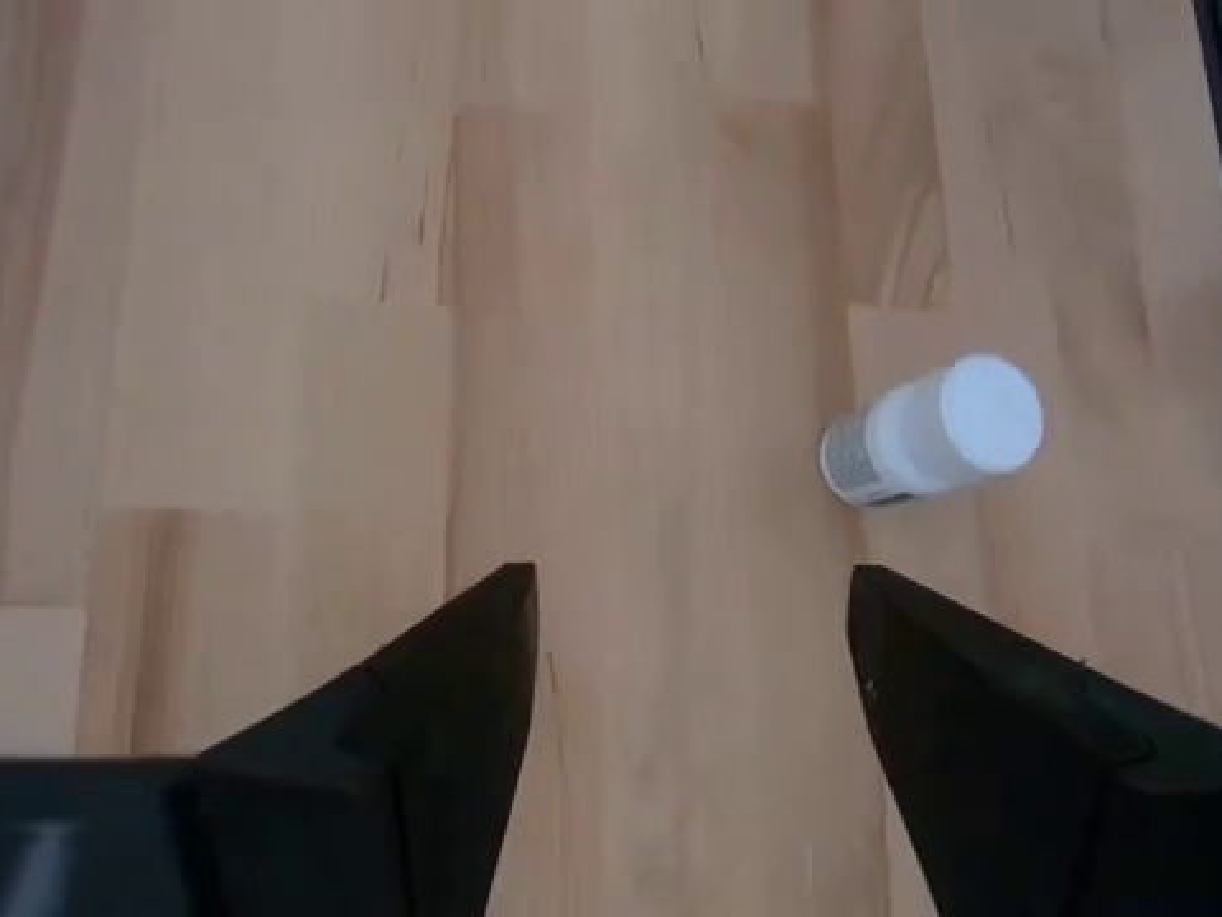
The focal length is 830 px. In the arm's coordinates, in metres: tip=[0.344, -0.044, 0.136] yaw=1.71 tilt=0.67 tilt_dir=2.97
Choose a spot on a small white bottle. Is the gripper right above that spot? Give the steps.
Small white bottle: pixel (933, 436)
Where the gripper would land: (553, 666)
Gap right in the picture ≈ 0.095 m
Gap up in the picture ≈ 0.059 m
Picture right, in the arm's axes = (cos(yaw), sin(yaw)) = (cos(1.71), sin(1.71)) = (-0.139, 0.990)
Picture up, in the arm's axes = (-sin(yaw), cos(yaw)) = (-0.990, -0.139)
Move = gap right × picture right + gap up × picture up = 0.095 × (-0.139, 0.990) + 0.059 × (-0.990, -0.139) = (-0.072, 0.086) m
Goal = tip + move = (0.344, -0.044) + (-0.072, 0.086) = (0.272, 0.042) m
Length of the move = √((-0.072)² + 0.086²) = 0.112 m
Lined up (within 0.02 m)? 0.112 ≥ 0.02, so no
